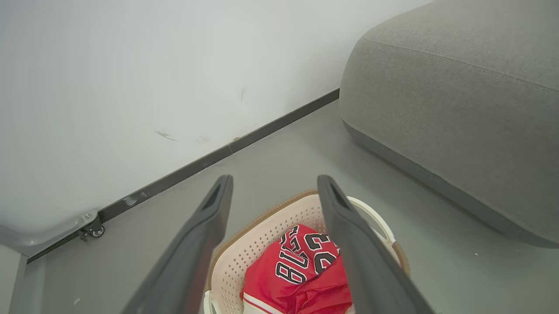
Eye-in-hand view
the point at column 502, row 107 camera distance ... 310 millimetres
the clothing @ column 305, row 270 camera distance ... 374 millimetres
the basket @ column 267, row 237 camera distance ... 434 millimetres
